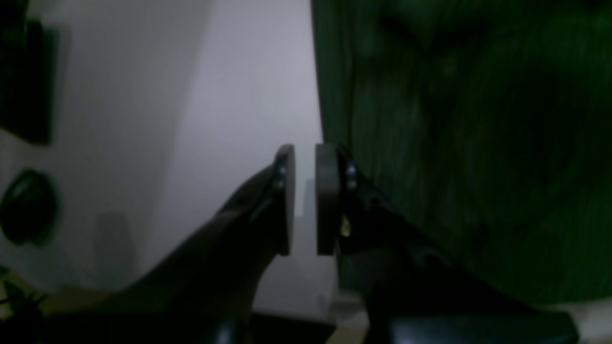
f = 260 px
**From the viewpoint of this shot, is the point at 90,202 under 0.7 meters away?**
Yes

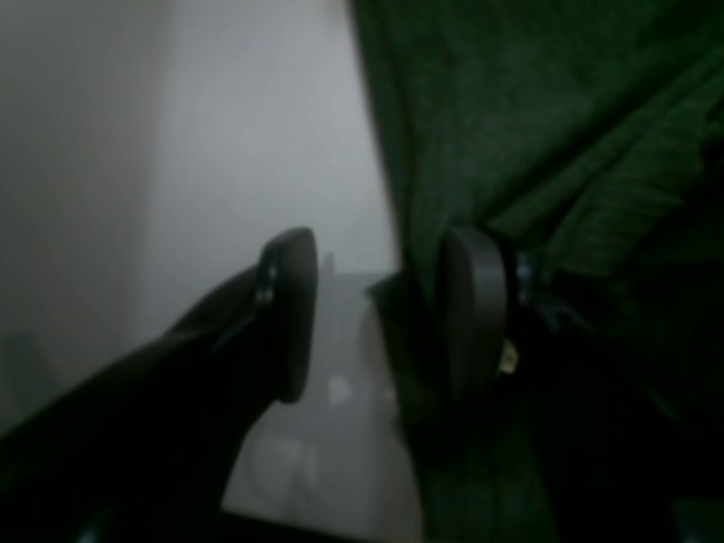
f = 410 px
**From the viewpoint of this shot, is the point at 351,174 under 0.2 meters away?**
Yes

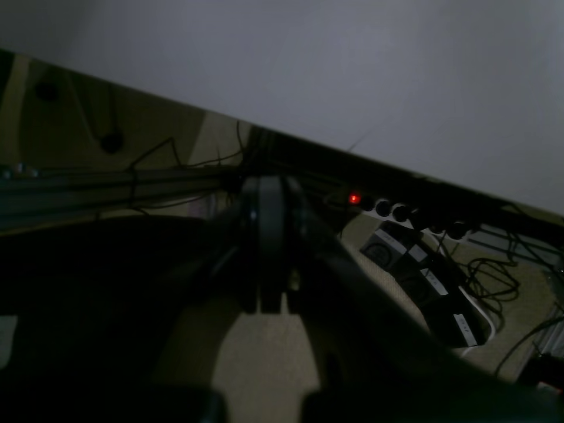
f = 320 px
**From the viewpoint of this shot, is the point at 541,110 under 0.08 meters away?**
No

